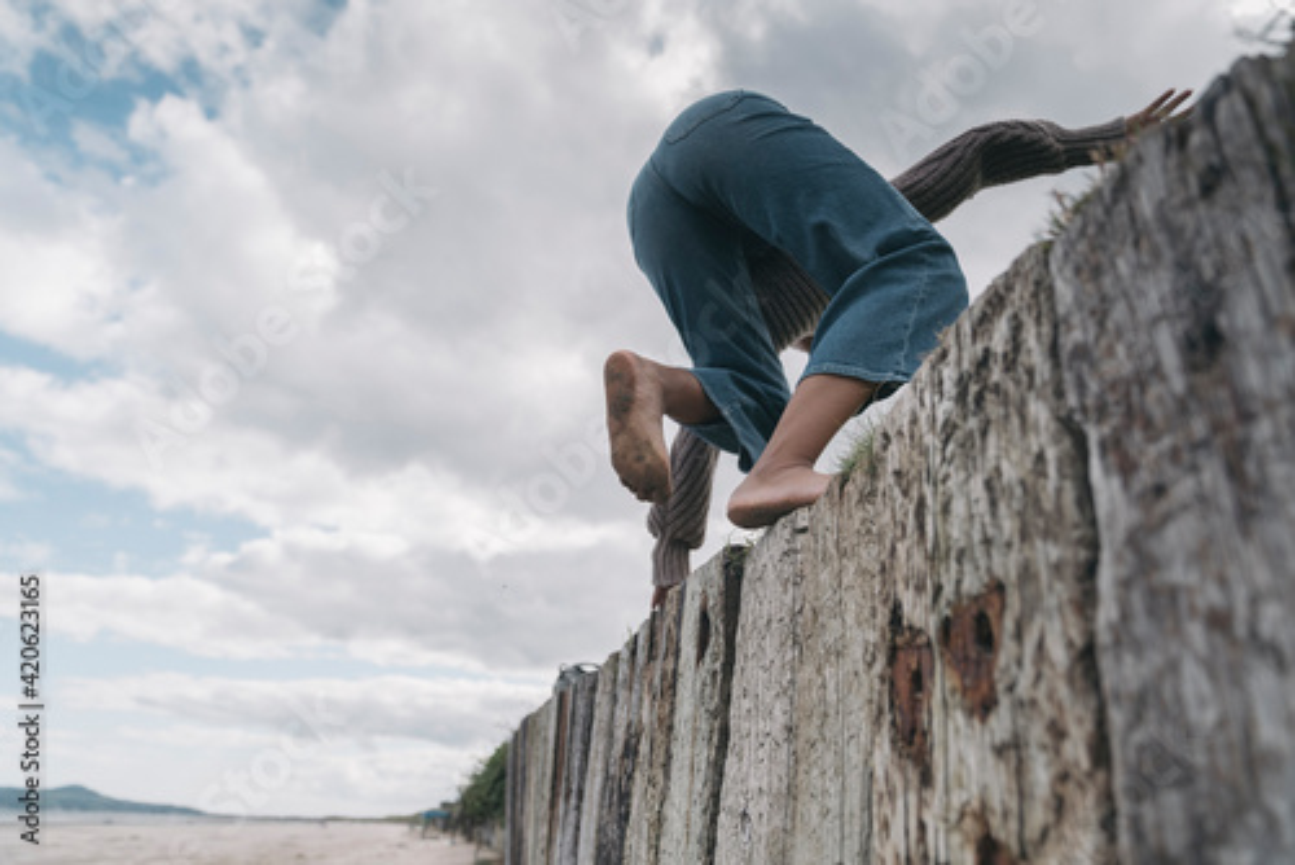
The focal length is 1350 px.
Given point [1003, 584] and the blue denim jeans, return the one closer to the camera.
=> point [1003, 584]
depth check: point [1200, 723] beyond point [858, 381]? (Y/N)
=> N
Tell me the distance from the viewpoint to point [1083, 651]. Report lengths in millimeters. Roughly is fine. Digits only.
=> 1073
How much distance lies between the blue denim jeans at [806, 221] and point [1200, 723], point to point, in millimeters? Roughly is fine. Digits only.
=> 1040
